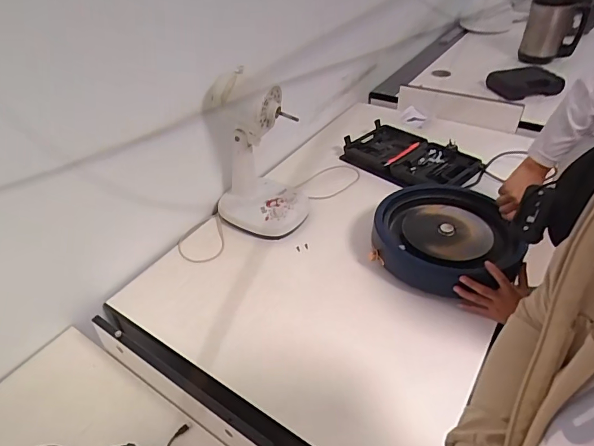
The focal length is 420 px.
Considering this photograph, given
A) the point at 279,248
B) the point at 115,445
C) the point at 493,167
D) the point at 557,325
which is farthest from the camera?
the point at 493,167

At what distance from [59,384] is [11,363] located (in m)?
0.208

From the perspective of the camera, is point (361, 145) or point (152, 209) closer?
point (152, 209)

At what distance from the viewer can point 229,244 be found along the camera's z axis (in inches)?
41.51

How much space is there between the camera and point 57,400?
72.0cm

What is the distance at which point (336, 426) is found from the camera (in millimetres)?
699

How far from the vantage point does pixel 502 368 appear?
1.255 feet

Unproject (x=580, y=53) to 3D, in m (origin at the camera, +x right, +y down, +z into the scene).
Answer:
(1.179, -0.709, 1.860)

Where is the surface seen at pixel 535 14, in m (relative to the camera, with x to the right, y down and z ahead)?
(0.931, -0.815, 1.730)

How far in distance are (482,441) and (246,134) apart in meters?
0.834

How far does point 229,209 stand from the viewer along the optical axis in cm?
111.8

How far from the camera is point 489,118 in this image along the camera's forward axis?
146.6cm

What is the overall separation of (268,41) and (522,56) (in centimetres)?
144.9

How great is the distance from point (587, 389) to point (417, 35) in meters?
2.103

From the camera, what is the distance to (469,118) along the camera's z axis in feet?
4.810

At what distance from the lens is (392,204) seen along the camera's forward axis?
1.029 meters

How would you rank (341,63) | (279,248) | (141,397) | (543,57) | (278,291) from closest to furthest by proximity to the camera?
(141,397)
(278,291)
(279,248)
(341,63)
(543,57)

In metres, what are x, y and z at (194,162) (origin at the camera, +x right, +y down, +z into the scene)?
(-0.263, -0.155, 1.058)

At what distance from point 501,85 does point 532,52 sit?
0.493 meters

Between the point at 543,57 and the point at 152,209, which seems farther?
the point at 543,57

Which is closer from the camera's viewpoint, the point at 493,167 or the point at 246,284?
the point at 246,284

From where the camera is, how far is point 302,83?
124.8cm

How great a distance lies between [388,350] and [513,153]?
0.822 metres
